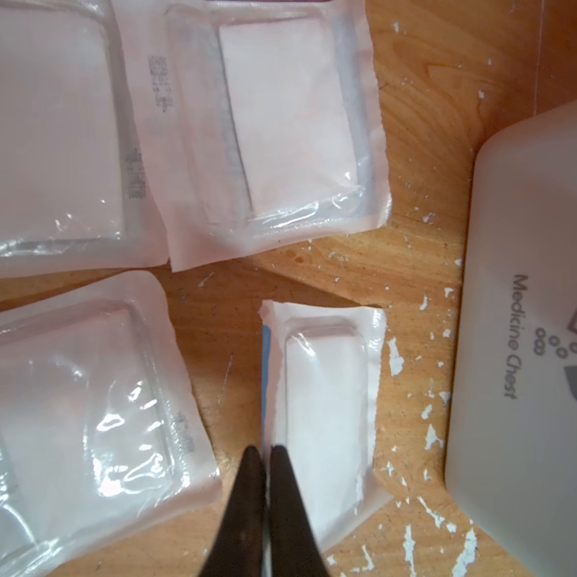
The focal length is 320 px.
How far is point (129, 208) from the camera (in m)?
0.125
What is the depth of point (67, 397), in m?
0.120
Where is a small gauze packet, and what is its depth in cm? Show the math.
Pixel: (257, 115)
Opposite edges: (140, 136), (377, 90)
Apparent size = √((377 - 140)² + (136 - 90)²) = 241 px
True size ≈ 10.3 cm
Depth = focal length · true size / apparent size = 320 · 10.3 / 241 = 13.7 cm
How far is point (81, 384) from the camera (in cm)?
12.2
